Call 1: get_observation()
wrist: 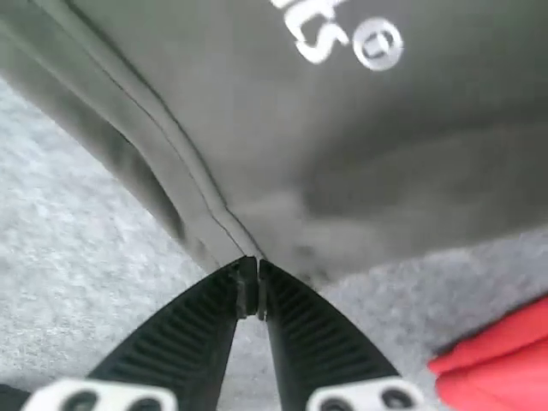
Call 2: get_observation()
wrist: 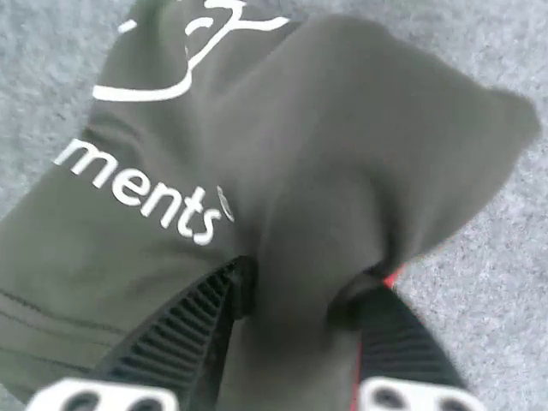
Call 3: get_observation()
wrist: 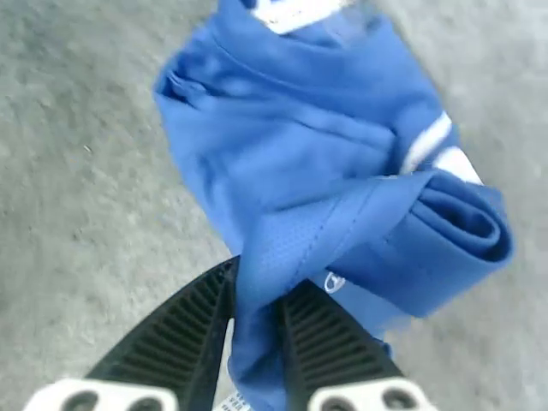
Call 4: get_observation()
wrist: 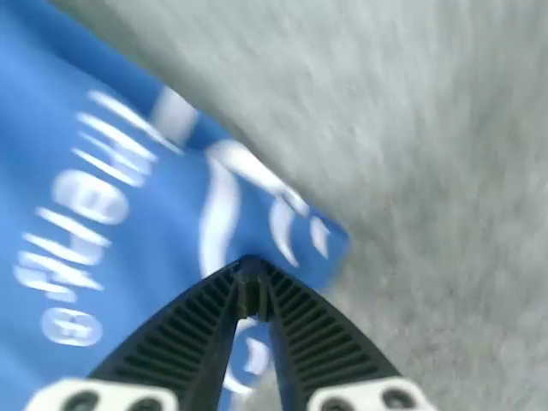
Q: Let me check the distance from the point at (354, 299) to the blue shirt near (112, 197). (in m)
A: 0.095 meters
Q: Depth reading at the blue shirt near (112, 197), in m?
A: 0.120 meters
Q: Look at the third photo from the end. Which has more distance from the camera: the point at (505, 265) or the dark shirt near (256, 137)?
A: The point at (505, 265)
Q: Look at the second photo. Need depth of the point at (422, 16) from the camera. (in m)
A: 0.201 meters
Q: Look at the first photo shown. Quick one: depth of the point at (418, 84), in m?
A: 0.132 meters
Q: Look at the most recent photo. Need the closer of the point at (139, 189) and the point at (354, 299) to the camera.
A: The point at (139, 189)
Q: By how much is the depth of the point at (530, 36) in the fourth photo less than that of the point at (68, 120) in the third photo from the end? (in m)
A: 0.038 meters
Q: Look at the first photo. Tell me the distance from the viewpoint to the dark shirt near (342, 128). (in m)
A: 0.142 meters
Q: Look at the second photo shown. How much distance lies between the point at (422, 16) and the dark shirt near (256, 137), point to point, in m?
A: 0.123 meters
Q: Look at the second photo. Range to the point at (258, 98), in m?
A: 0.149 meters
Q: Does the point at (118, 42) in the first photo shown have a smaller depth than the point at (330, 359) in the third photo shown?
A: No
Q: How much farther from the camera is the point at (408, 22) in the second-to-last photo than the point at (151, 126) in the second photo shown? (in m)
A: 0.032 meters
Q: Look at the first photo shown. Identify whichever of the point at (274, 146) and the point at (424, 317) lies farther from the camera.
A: The point at (424, 317)
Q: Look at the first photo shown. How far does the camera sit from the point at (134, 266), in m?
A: 0.192 meters
